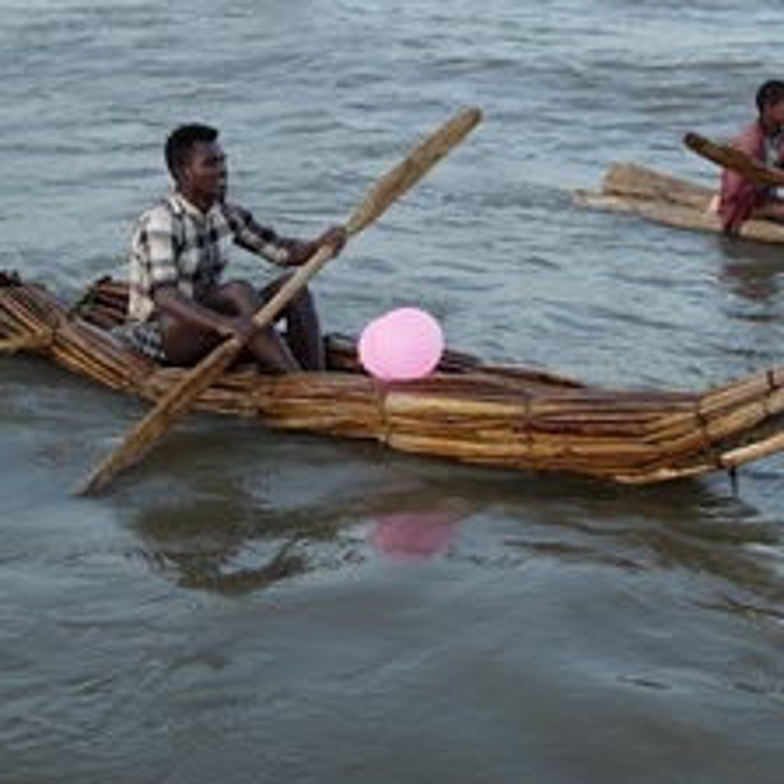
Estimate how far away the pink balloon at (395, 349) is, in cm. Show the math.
Edge pixels: (356, 345), (445, 346)
True span ≈ 30.3 cm
Apparent span = √((445 − 356)² + (346 − 345)²) = 89 px
Focal length ≈ 1640 px
Depth = focal length × true span / apparent span = 1640 × 30.3 / 89 = 558.3 cm
